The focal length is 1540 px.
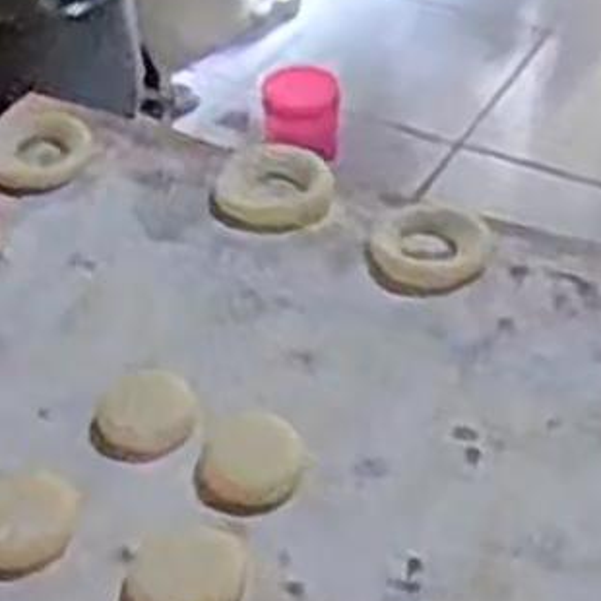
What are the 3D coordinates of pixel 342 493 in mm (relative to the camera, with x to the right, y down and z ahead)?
(18, 83, 678)

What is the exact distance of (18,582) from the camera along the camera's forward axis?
64.9cm

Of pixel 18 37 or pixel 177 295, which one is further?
pixel 18 37

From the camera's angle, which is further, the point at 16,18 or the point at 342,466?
the point at 16,18

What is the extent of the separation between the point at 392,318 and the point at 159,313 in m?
0.12

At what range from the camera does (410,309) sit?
0.77m

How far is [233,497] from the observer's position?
2.227 feet

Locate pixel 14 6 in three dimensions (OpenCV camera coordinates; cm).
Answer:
(-39.4, -40.4, 209.6)

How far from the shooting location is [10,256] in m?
0.82

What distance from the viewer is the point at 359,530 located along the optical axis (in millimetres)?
663

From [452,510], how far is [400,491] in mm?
25

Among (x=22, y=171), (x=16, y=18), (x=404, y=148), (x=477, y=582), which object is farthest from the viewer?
(x=404, y=148)

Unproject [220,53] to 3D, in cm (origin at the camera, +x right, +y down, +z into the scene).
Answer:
(-14.4, -44.0, 272.4)

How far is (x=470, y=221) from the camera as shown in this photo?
0.81 m

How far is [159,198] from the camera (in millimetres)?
852

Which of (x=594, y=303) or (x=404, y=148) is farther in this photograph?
(x=404, y=148)

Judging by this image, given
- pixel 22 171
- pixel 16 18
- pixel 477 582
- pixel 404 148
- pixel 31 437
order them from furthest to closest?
1. pixel 404 148
2. pixel 16 18
3. pixel 22 171
4. pixel 31 437
5. pixel 477 582

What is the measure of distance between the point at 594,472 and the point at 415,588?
0.10 m

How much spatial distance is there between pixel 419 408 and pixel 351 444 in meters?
0.04

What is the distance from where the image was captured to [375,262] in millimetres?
800

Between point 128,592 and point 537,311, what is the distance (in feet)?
0.82

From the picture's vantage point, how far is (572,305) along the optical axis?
76.7 cm

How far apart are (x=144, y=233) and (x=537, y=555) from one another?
0.962 ft
